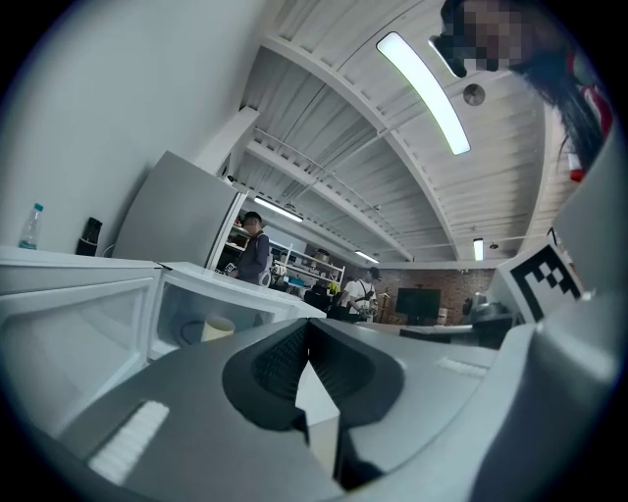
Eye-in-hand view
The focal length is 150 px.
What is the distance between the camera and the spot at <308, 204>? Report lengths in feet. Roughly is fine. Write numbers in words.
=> eleven feet
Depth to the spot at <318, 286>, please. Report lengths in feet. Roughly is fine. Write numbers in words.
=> nine feet
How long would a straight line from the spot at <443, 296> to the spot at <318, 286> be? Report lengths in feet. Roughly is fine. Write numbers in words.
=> eleven feet
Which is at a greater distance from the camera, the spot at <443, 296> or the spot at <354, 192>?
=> the spot at <443, 296>
